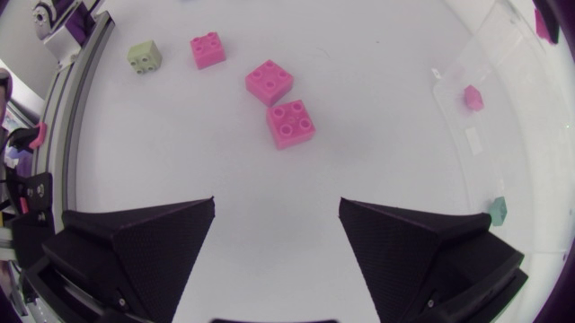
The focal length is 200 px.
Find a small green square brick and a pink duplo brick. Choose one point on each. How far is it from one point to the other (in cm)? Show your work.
Small green square brick: at (145, 56), depth ≈ 16.4 cm
Pink duplo brick: at (290, 124), depth ≈ 16.2 cm
Gap across the image ≈ 16.9 cm
Depth gap = 16.4 − 16.2 = 0.2 cm
Distance = √(gap across the image² + depth gap²) = √(16.9² + 0.2²) = 16.9 cm
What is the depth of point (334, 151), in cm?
17.8
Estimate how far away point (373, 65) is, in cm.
21.4
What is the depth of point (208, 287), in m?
0.135
